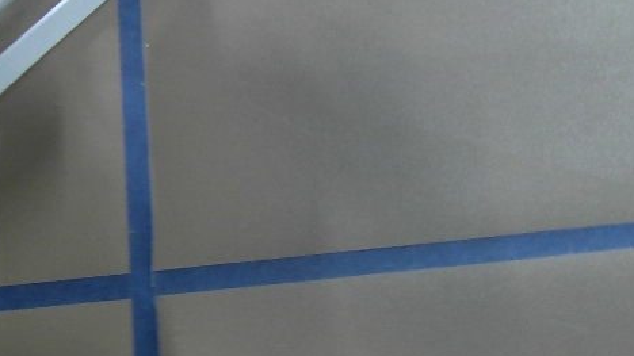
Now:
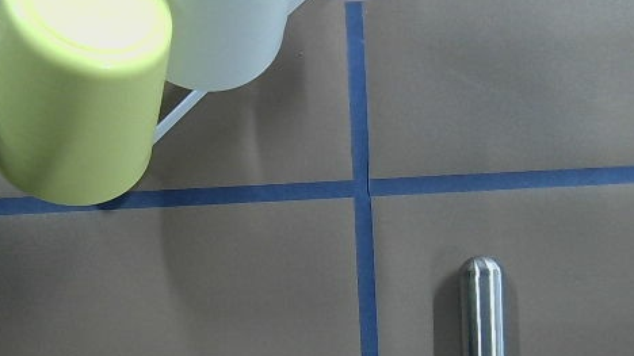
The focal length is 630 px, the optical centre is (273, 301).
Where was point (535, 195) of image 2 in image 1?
[405, 282]
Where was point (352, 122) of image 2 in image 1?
[129, 192]
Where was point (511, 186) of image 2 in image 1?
[366, 270]
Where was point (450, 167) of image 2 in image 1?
[273, 247]
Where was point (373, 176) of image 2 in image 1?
[158, 267]
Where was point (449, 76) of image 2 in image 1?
[266, 121]
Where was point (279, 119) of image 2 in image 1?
[24, 194]
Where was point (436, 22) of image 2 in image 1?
[246, 51]
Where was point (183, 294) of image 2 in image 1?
out of view
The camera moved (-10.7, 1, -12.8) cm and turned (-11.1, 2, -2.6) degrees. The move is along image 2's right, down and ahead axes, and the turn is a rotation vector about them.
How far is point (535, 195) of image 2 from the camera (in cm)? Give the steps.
In image 1: (405, 282)
Lens distortion: small
With the camera's turn undone = (405, 282) rotated by (11.1, -2, 2.6) degrees = (389, 164)
Shift in x = 389 - 535 = -146 px
Pixels from centre = 389 - 273 = 116 px
Depth = (focal length * move right - pixels from centre * move ahead) / shift = (630 * (-10.7) - 116 * (-12.8)) / (-146) = (-6741 - (-1484.8)) / (-146) = -5256.2 / (-146) = 36.0 cm
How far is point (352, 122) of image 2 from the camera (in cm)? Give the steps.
In image 1: (129, 192)
Lens distortion: small
With the camera's turn undone = (129, 192) rotated by (11.1, -2, 2.6) degrees = (105, 51)
Shift in x = 105 - 352 = -247 px
Pixels from centre = 105 - 273 = -168 px
Depth = (focal length * move right - pixels from centre * move ahead) / shift = (630 * (-10.7) - (-168) * (-12.8)) / (-247) = (-6741 - 2150.4) / (-247) = -8891.4 / (-247) = 36.0 cm
